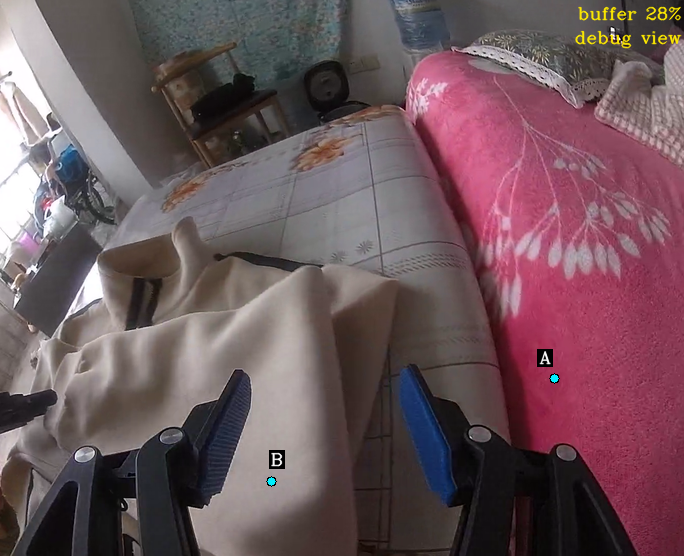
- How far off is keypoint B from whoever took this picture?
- 12.2cm
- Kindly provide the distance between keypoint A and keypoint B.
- 15.6cm
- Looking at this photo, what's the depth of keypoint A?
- 13.8cm
